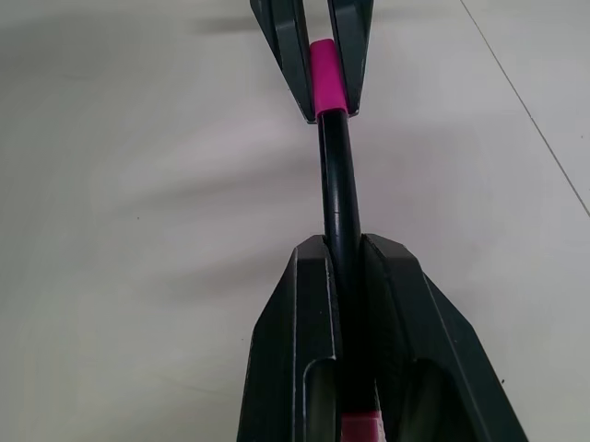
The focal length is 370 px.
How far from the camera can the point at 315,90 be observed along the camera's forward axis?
11.3 centimetres

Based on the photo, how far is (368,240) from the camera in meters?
0.086

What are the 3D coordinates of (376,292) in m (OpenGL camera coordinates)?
(0.017, -0.014, -0.073)

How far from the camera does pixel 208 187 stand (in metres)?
0.193

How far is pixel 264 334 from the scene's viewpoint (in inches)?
2.49

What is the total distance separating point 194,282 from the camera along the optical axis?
173 millimetres

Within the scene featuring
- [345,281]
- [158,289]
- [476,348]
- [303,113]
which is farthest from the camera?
[158,289]

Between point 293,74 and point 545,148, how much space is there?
0.709 ft

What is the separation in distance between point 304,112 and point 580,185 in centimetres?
22.1

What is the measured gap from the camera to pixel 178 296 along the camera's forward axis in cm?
17.0

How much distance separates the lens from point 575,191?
0.768ft

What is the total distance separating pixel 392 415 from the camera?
65mm

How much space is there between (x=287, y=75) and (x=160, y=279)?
11.0 centimetres

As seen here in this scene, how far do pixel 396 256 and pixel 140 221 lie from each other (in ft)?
0.476

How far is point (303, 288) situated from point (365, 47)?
81 mm

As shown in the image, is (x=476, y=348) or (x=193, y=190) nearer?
(x=476, y=348)

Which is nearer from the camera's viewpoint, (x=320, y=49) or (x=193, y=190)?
(x=320, y=49)

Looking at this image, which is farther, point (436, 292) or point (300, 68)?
point (300, 68)

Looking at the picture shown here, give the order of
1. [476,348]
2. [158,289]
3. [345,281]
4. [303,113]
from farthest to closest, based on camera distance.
[158,289], [303,113], [345,281], [476,348]

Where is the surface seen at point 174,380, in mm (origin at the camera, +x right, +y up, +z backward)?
(-49, -68, -154)

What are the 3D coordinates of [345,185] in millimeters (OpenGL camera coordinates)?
(14, 9, -95)

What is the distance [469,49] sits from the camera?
26.7 centimetres
